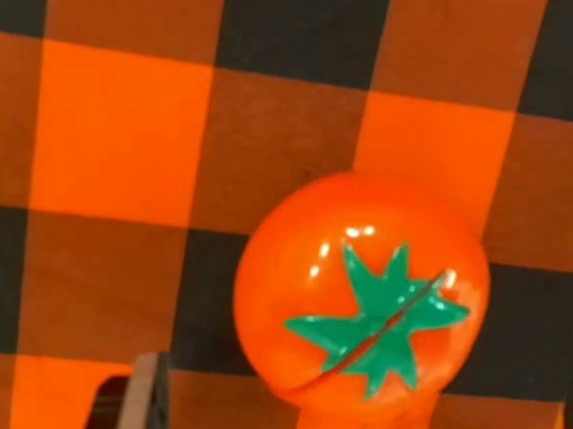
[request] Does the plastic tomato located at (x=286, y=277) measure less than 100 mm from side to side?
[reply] Yep.
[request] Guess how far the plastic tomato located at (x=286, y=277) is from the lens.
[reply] Approximately 0.156 m.
